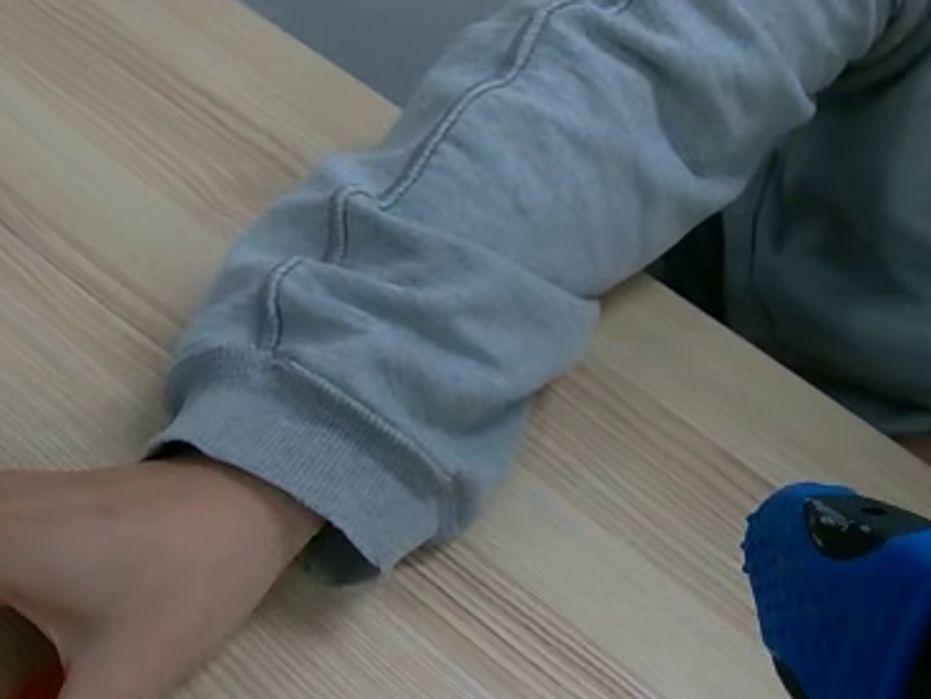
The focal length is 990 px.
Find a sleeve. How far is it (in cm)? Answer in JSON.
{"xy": [381, 330], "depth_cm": 33.8}
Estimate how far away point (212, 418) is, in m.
0.32
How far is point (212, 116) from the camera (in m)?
0.51
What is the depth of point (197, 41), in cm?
54.0
